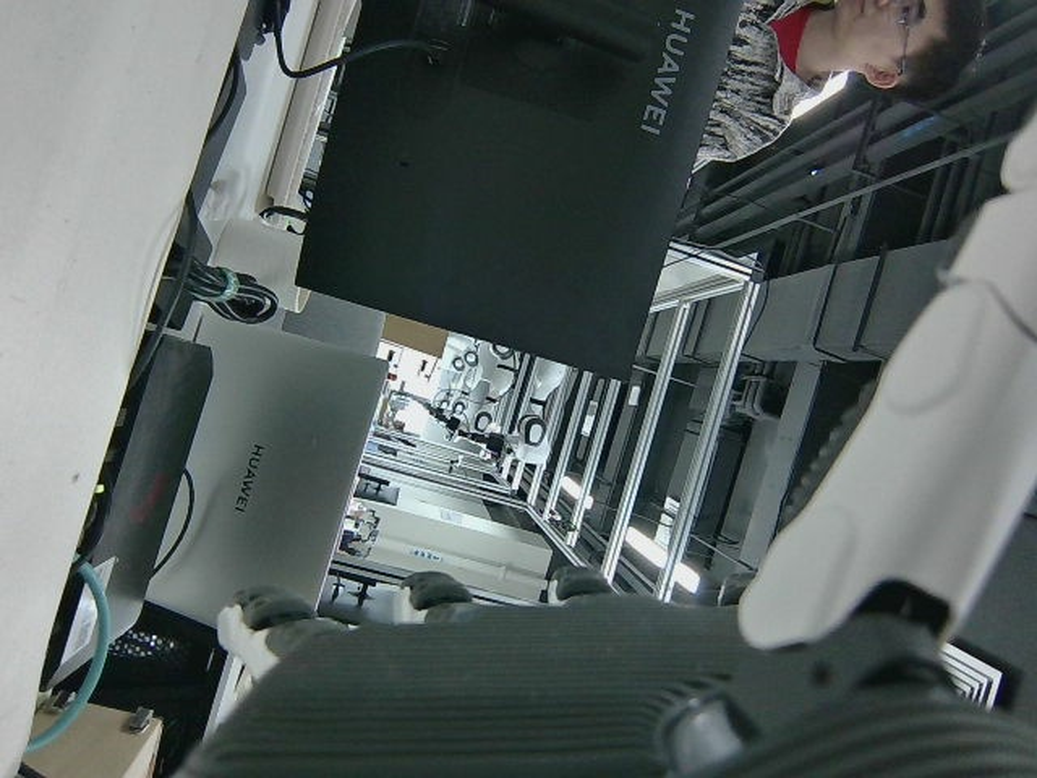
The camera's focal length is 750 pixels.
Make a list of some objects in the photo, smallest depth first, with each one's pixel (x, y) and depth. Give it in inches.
coiled black cable: [237, 297], 23.3 in
black Huawei monitor: [522, 183], 25.6 in
silver Huawei laptop: [285, 422], 29.8 in

